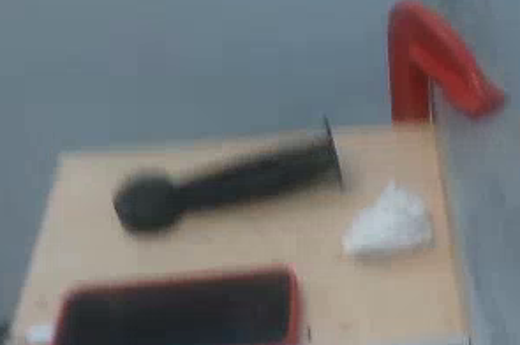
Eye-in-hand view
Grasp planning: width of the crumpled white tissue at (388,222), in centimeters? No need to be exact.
Around 5 centimeters, I'd say.

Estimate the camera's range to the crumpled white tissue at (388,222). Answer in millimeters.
I'd estimate 669 millimeters.

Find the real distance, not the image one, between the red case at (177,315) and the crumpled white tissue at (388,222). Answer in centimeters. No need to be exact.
Roughly 14 centimeters in a straight line.

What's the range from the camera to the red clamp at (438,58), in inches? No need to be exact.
Roughly 28 inches from the viewpoint.

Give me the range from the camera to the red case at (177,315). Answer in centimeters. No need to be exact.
About 64 centimeters.

